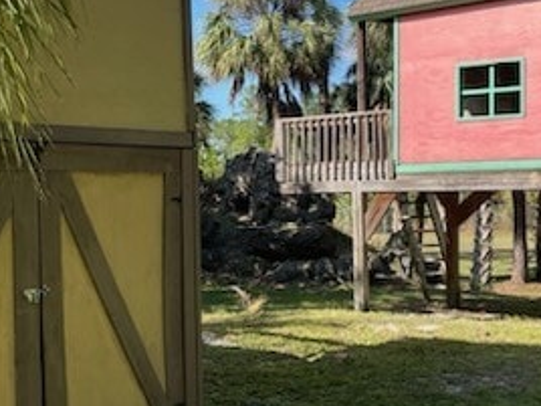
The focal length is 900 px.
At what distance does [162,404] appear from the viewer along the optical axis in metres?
6.27

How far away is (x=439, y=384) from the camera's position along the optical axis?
8.73 meters

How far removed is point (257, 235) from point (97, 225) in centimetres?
1346

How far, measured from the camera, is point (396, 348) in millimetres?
10684

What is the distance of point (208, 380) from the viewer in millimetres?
8811

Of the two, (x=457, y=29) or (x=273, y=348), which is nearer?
(x=273, y=348)

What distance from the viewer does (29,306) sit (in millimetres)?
5373

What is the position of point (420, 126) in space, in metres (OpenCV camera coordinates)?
(2.23, -1.14, 13.75)

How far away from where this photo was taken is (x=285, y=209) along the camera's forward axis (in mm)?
19960

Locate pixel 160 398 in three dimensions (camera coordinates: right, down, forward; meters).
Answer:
(-0.77, 1.37, 6.25)

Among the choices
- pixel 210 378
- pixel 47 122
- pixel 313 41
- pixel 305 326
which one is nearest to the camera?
pixel 47 122

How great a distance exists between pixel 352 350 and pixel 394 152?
14.5 ft

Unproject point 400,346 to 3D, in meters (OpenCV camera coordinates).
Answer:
(1.53, 1.70, 10.82)

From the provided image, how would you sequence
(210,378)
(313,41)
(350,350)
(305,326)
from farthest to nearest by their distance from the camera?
(313,41)
(305,326)
(350,350)
(210,378)

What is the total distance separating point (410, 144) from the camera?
13888 millimetres

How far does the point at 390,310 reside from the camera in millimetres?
14777

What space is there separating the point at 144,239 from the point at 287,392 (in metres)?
2.79

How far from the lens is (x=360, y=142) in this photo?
47.9 ft

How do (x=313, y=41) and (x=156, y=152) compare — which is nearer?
(x=156, y=152)

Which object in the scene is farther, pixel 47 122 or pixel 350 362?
pixel 350 362

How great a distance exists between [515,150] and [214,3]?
11.6m

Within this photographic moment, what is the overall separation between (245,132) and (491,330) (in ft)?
116

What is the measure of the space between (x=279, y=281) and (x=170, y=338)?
39.5 feet
